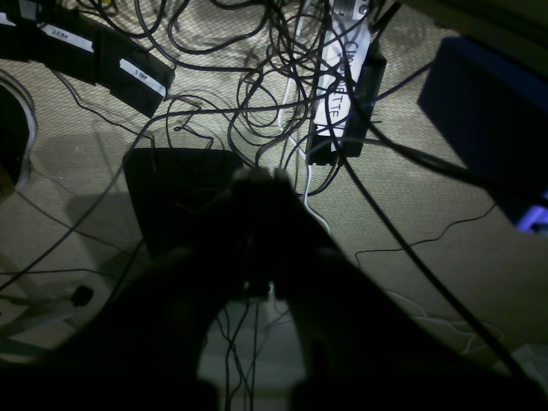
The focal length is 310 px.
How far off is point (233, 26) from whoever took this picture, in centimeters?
~55 cm.
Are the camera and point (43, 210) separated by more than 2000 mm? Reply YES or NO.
NO.
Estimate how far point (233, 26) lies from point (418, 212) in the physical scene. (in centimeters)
~65 cm.
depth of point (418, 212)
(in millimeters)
~855 mm.
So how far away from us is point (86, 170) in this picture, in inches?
~30 in.
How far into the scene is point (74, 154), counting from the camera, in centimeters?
~74 cm.
